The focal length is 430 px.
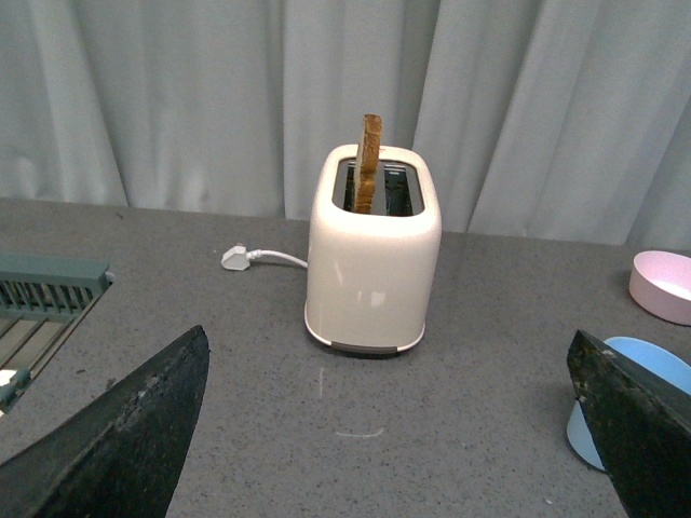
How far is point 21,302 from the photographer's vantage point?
0.585 meters

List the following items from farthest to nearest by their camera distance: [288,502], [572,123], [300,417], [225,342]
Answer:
[572,123], [225,342], [300,417], [288,502]

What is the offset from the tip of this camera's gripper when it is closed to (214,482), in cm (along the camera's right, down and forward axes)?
(-11.7, 15.9, 24.8)

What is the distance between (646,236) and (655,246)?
2.8 cm

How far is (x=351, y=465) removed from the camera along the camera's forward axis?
369 mm

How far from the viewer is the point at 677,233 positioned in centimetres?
70.5

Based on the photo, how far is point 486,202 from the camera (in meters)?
0.680

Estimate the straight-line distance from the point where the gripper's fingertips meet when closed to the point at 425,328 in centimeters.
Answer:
43.0

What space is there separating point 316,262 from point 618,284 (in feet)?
1.550

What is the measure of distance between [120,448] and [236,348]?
0.418 m

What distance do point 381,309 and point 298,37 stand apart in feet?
1.291

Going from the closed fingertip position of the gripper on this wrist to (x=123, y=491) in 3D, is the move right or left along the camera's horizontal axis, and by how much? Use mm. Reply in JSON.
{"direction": "left", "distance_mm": 46}

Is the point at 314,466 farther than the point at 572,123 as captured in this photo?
No

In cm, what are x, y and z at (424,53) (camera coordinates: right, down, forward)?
(11.1, -29.5, 59.5)

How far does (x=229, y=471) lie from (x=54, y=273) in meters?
0.385

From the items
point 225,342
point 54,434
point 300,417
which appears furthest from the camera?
point 225,342

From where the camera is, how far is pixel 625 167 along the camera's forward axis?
25.00 inches

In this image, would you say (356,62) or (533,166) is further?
(533,166)

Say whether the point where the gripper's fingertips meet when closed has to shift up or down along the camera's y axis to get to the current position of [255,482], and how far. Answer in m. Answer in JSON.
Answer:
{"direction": "down", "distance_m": 0.160}

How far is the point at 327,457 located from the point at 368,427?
0.048 m

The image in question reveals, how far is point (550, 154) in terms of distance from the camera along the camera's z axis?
0.627 m

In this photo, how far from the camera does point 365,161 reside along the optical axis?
1.274 ft

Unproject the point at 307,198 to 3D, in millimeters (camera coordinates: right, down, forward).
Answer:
(-62, -111, 708)

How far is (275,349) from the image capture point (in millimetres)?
474

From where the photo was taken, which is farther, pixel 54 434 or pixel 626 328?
pixel 626 328

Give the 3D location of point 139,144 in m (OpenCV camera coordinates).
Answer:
(-0.329, -0.195, 0.686)

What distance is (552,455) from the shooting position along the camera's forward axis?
0.388m
